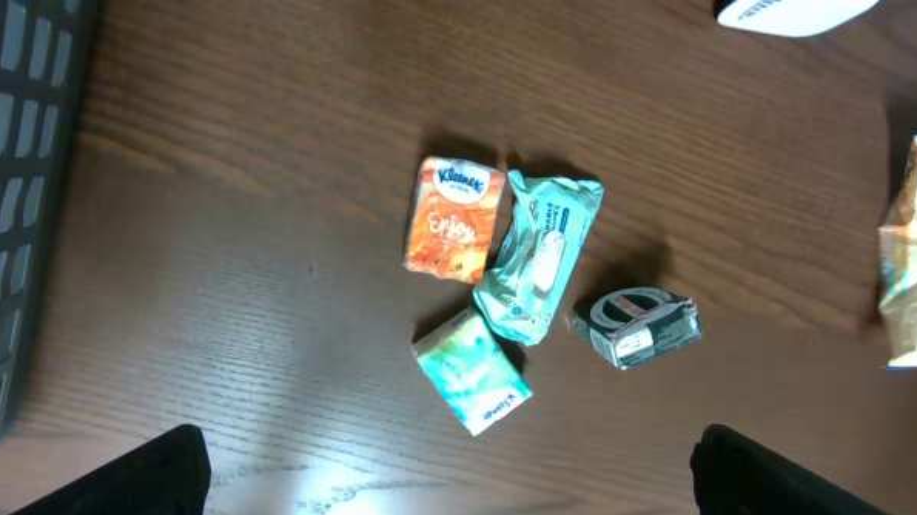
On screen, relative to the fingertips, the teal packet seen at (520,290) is higher.
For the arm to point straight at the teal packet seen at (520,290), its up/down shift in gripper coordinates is 79 millimeters down.
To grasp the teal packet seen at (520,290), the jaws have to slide right.
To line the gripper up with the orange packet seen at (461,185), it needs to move 10 millimeters right.
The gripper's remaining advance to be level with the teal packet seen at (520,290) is 221 millimeters.
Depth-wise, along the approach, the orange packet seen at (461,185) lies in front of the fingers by 236 millimeters.
